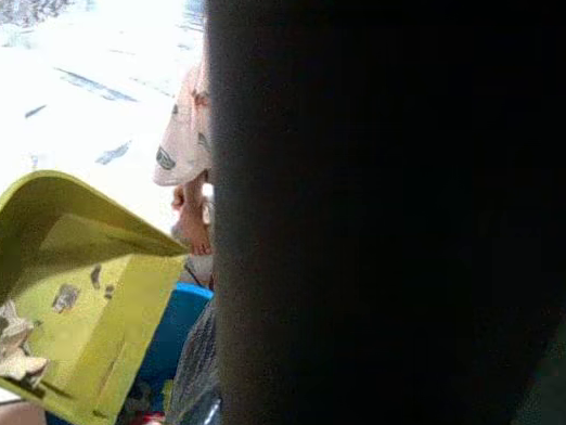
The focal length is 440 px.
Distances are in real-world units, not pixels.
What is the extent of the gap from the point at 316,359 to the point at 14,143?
4.456 feet

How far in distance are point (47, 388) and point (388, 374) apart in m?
0.59

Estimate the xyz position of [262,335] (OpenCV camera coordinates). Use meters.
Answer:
(-0.003, 0.019, 0.069)

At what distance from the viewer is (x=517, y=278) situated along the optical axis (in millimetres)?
62

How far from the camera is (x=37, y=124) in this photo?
1262mm

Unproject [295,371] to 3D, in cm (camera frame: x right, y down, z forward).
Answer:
(0.2, 2.5, 6.9)

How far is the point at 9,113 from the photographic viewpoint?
126.3cm

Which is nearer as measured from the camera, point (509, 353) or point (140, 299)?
point (509, 353)

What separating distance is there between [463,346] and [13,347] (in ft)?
1.98

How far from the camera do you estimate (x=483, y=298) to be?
6.2cm

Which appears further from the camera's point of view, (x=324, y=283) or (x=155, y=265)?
(x=155, y=265)

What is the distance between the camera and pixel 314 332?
65 millimetres

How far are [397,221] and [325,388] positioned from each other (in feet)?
0.10

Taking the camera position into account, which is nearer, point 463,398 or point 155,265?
point 463,398

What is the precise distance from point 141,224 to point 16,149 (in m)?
0.76

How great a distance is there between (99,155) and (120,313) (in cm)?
75.2

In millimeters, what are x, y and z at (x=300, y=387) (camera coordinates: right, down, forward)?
(3, 28, 70)

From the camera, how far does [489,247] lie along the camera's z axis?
60 millimetres

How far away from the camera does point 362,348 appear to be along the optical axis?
0.07 metres

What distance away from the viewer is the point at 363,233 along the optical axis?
6.1 cm

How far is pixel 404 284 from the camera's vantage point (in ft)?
0.20
